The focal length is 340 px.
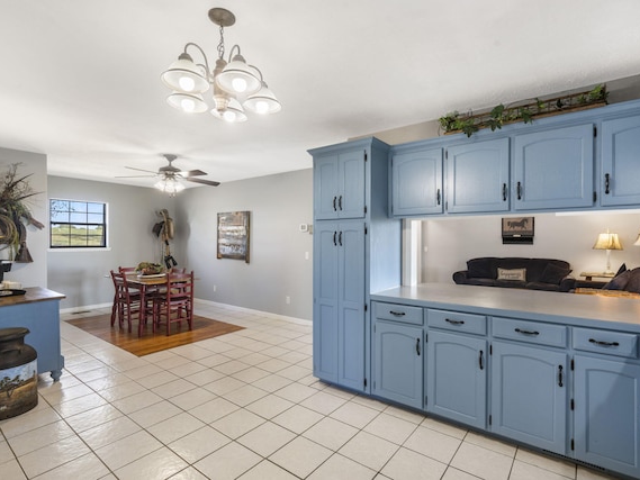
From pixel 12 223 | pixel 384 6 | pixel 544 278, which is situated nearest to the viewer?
pixel 384 6

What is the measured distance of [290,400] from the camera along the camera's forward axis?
2917 mm

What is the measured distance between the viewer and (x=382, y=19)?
173cm

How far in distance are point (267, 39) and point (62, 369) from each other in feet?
12.1

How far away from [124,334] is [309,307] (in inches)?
105

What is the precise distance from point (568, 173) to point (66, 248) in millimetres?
7417

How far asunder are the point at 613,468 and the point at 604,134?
6.47 ft

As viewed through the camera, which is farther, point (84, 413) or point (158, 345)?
point (158, 345)

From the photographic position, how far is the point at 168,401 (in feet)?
9.55

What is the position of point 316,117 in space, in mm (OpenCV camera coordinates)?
(-27, -1126, 3130)

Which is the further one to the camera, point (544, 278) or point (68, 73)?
point (544, 278)

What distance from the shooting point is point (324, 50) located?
2016 millimetres

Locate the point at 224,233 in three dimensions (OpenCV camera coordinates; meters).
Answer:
(-1.84, -0.13, 6.66)

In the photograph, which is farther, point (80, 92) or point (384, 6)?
point (80, 92)

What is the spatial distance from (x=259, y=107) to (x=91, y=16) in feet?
2.98

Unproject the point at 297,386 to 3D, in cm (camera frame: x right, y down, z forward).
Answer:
(-21, 137, 320)

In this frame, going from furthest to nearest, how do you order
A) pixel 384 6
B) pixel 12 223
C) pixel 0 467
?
pixel 12 223
pixel 0 467
pixel 384 6

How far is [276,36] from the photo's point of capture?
1.89m

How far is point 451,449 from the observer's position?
2.20 metres

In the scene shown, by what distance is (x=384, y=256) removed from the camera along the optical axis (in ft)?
9.99

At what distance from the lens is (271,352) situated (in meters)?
4.17

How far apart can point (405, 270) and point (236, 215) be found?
4004 millimetres

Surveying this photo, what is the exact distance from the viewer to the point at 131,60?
2.19m
